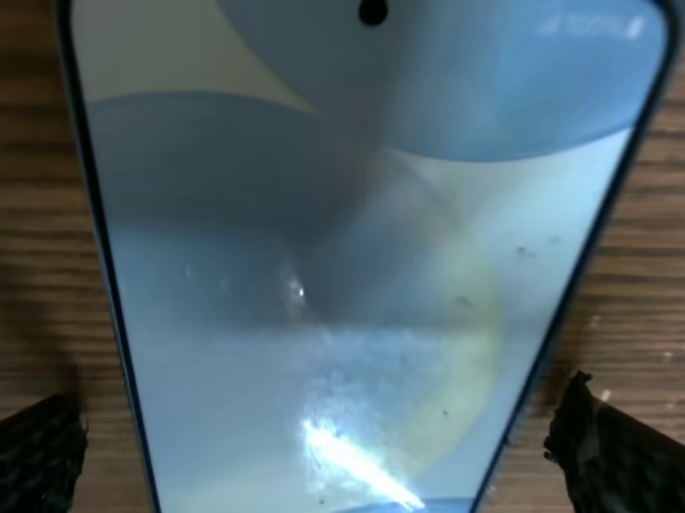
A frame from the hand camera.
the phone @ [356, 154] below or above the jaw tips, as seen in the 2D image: Above.
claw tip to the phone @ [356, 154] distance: 2.2 in.
